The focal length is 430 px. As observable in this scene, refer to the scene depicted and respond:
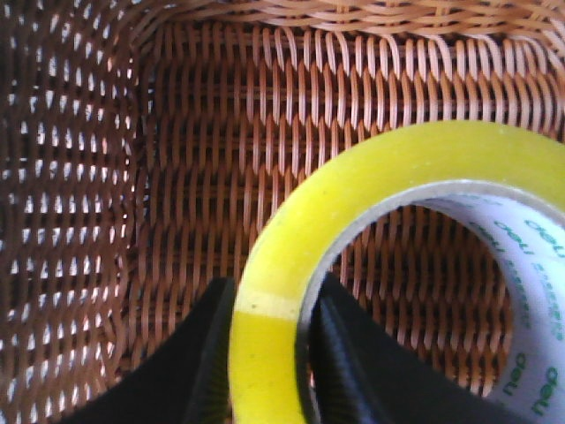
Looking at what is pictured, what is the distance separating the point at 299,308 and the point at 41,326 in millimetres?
103

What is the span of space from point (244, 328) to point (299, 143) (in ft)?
0.350

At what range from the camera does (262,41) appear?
0.190 m

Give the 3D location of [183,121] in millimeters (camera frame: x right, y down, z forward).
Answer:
(-43, -31, 186)

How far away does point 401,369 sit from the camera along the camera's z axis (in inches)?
2.74

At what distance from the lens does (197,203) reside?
7.29 inches

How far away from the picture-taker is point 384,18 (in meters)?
0.183

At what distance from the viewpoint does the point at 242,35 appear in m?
0.189

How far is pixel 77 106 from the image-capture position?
163 millimetres

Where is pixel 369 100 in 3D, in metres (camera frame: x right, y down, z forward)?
(0.037, -0.040, 0.186)

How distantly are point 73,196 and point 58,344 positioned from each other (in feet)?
0.173

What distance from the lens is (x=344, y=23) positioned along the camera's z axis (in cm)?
18.6

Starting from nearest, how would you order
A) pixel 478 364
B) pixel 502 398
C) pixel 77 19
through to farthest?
pixel 502 398 < pixel 77 19 < pixel 478 364

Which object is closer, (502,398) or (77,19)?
(502,398)

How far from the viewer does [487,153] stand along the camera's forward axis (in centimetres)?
9.6

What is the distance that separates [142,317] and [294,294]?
11.0 cm

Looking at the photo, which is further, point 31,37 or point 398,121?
point 398,121

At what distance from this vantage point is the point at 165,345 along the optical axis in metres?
0.078

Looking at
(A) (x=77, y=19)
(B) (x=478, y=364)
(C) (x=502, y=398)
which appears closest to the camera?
(C) (x=502, y=398)

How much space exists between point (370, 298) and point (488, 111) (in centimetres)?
9.3

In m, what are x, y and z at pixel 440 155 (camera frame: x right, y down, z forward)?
(0.035, -0.008, 0.096)

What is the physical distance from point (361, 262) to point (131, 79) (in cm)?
12.5
